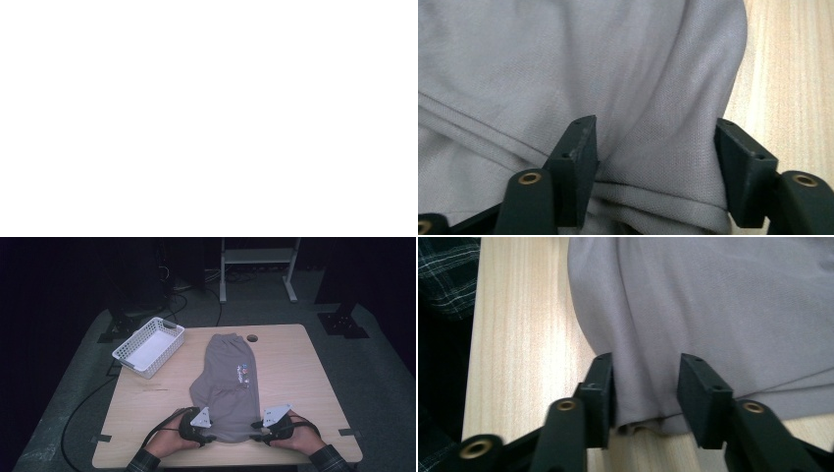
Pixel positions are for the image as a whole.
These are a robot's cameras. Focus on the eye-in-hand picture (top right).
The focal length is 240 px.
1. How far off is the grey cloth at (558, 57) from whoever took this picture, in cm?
12.1 centimetres
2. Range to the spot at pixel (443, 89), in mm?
114 millimetres
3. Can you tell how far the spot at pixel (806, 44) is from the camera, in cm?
12.6 centimetres
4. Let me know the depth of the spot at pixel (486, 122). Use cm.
10.3 centimetres
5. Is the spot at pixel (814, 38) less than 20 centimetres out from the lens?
Yes
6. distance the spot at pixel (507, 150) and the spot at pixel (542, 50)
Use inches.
2.1 inches
